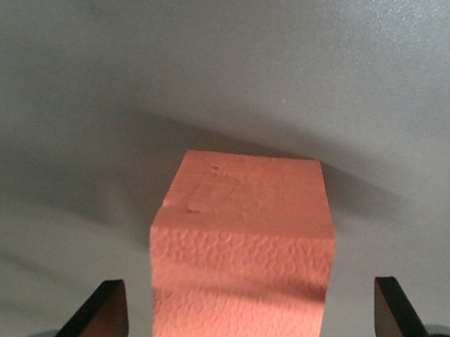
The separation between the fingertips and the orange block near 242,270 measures 3.9 cm.
